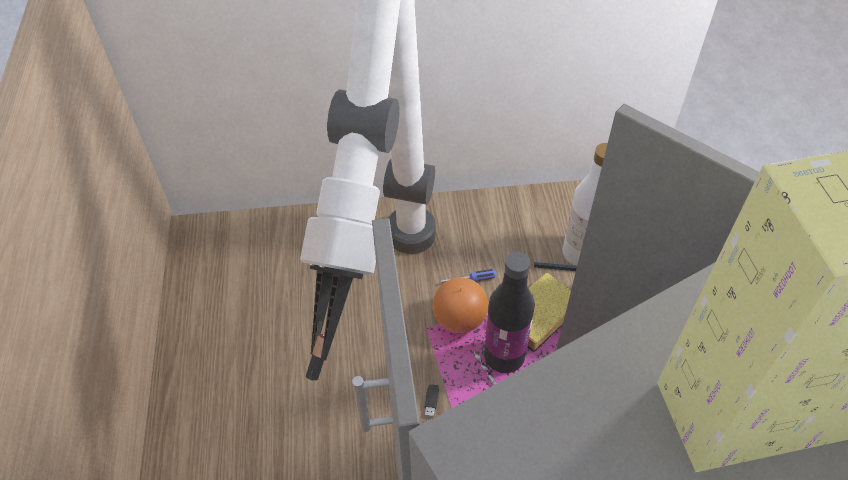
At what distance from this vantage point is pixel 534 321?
1.13m

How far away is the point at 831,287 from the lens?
0.32 metres

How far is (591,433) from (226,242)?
884 mm

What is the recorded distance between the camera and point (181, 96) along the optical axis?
44.57 inches

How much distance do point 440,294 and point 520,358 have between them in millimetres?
145

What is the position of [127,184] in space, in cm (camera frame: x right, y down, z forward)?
(-41.5, -7.8, 108.8)

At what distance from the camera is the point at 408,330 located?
3.805 feet

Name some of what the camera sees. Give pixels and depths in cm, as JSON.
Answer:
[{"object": "plug", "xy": [431, 400], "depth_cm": 108.1}, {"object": "screwdriver", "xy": [479, 275], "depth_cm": 120.1}]

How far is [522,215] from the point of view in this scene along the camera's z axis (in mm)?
1292

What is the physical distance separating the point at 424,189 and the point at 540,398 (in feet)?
2.11

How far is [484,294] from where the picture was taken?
1126 mm

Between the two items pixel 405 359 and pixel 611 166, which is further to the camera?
pixel 611 166

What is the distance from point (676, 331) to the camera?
54.6 centimetres

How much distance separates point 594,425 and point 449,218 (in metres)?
0.80

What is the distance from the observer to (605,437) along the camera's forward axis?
0.50m

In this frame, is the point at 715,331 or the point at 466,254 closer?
the point at 715,331

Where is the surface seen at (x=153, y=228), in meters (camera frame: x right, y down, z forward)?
(-0.415, -0.018, 1.193)

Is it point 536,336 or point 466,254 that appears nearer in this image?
point 536,336
